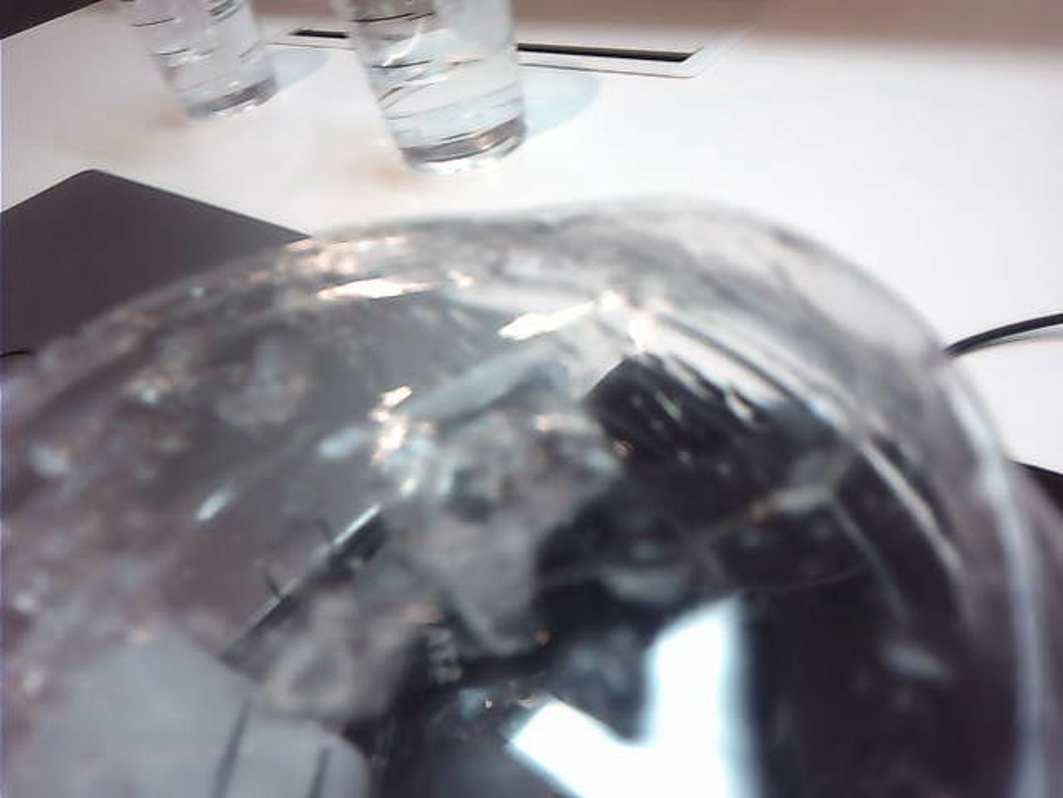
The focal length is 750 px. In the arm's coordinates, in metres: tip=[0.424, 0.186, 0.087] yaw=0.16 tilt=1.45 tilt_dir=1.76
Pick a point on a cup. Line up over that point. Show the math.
Cup: at (437, 57)
Spot straight below the gripper: below the picture
Gap right in the picture ≈ -0.041 m
Gap up in the picture ≈ 0.285 m
Picture right, in the arm's axes = (cos(yaw), sin(yaw)) = (cos(0.16), sin(0.16)) = (0.987, 0.159)
Picture up, in the arm's axes = (-sin(yaw), cos(yaw)) = (-0.159, 0.987)
Move = gap right × picture right + gap up × picture up = -0.041 × (0.987, 0.159) + 0.285 × (-0.159, 0.987) = (-0.086, 0.275) m
Target = tip + move = (0.424, 0.186) + (-0.086, 0.275) = (0.338, 0.461) m
Distance to move = √((-0.086)² + 0.275²) = 0.288 m
Already lined up (within 0.02 m)? 0.288 ≥ 0.02, so no
